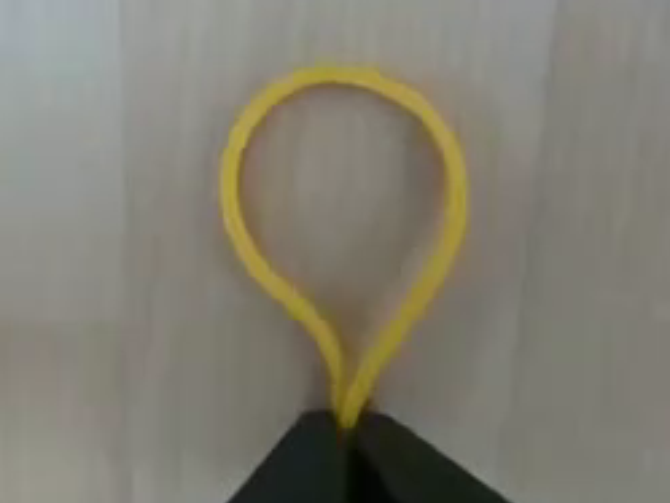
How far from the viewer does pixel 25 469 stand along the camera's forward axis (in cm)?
10.2

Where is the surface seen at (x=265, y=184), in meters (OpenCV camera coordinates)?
(-0.008, -0.007, 0.096)

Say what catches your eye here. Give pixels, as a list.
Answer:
- tan-yellow rubber band (345, 208)

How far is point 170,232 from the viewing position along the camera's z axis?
0.10 meters

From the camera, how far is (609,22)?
0.09 meters

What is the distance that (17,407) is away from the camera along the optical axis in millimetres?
100

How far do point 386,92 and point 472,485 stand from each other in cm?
4.1

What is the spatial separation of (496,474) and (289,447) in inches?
1.13

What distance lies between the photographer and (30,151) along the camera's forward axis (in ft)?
0.30

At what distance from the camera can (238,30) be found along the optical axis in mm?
91

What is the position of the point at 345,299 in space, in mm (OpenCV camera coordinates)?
(1, 6, 99)

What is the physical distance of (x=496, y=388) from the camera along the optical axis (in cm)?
10.2

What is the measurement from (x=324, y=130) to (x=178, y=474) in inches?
1.74

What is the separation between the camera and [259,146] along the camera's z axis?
95 millimetres

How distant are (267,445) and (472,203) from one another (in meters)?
0.04
